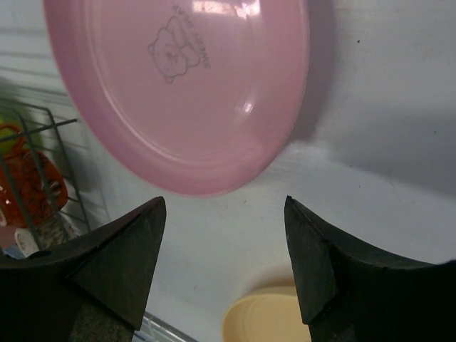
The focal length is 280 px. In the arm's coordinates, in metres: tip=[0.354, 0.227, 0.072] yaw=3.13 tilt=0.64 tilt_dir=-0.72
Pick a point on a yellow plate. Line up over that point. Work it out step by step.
Yellow plate: pixel (265, 316)
Going straight down, the gripper lands at: (254, 175)
Gap right in the image ≈ 0.006 m
Gap up in the image ≈ -0.164 m
Image right, in the arm's axes = (cos(yaw), sin(yaw)) = (cos(3.13), sin(3.13)) = (-1.000, 0.012)
Image up, in the arm's axes = (-sin(yaw), cos(yaw)) = (-0.012, -1.000)
Move = gap right × image right + gap up × image up = 0.006 × (-1.000, 0.012) + (-0.164) × (-0.012, -1.000) = (-0.004, 0.164) m
Target = tip + move = (0.354, 0.227) + (-0.004, 0.164) = (0.350, 0.391) m
Distance to move = √((-0.004)² + 0.164²) = 0.164 m
Lined up to begin with (within 0.02 m)? 0.164 ≥ 0.02, so no
